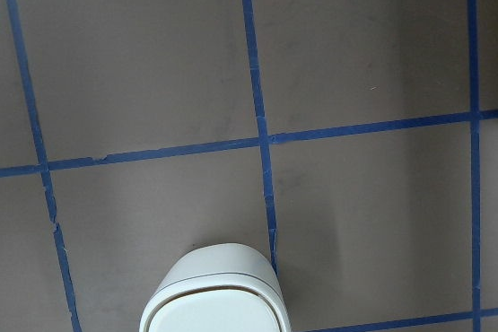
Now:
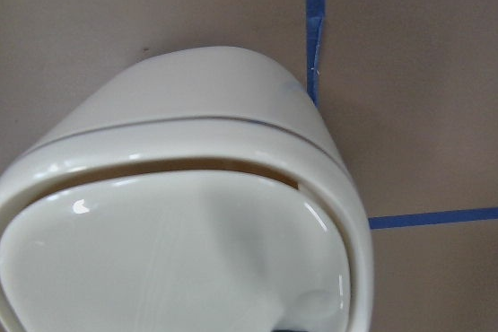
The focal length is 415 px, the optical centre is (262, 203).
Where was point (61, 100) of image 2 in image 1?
[149, 270]
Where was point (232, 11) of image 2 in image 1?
[234, 227]
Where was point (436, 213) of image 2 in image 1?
[350, 326]
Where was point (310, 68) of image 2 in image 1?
[272, 251]
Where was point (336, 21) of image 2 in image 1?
[282, 230]
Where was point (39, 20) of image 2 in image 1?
[145, 233]
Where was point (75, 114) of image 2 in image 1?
[169, 276]
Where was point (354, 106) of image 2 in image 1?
[295, 268]
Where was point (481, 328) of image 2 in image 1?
out of view
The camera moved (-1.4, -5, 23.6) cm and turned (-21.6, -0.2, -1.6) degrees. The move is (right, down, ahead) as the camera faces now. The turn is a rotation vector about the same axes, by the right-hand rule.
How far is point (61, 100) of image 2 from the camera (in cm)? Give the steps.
Match in image 1: (149, 270)
Lens distortion: small
With the camera's turn undone = (149, 270) rotated by (21.6, 0.2, 1.6) degrees = (150, 108)
Disparity in x = 150 − 61 = 89 px
Pixels from centre = 150 − 262 = -112 px
Depth = (focal length × move right − pixels from centre × move ahead) / disparity = (415 × (-1.4) − (-112) × 23.6) / 89 = (-581 − (-2643.2)) / 89 = 2062.2 / 89 = 23.2 cm
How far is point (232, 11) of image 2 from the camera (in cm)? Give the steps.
Match in image 1: (234, 227)
Lens distortion: small
With the camera's turn undone = (234, 227) rotated by (21.6, 0.2, 1.6) degrees = (236, 65)
Disparity in y = 65 − 11 = 54 px
Pixels from centre = 65 − 203 = -138 px
Depth = (focal length × move down − pixels from centre × move ahead) / disparity = (415 × (-5) − (-138) × 23.6) / 54 = (-2075 − (-3256.8)) / 54 = 1181.8 / 54 = 21.9 cm
